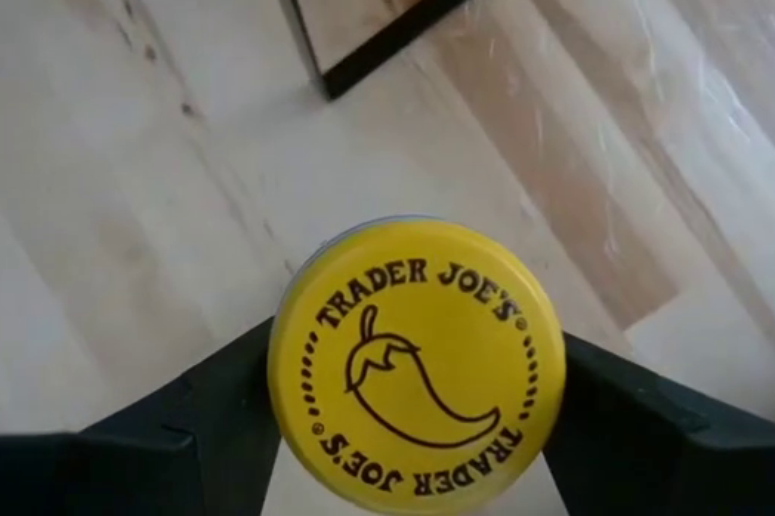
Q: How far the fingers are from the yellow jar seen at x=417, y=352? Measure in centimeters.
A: approx. 4 centimeters
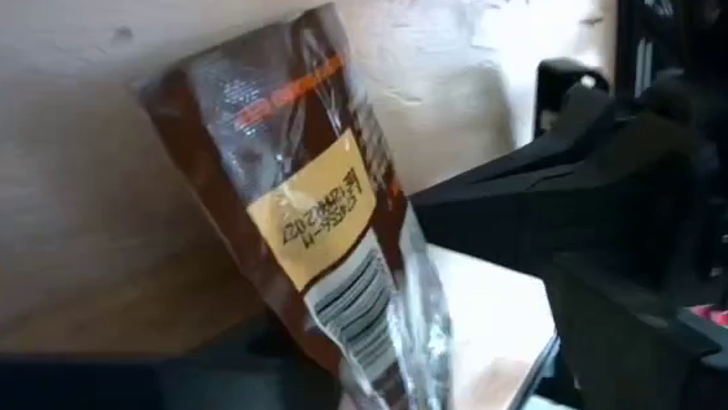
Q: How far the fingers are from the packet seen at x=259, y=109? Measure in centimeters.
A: approx. 7 centimeters
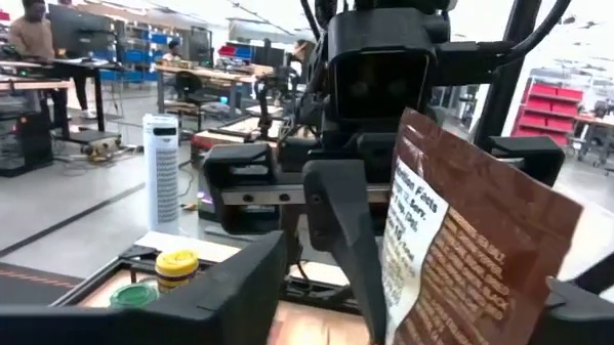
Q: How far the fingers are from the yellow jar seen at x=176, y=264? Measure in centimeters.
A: approx. 37 centimeters
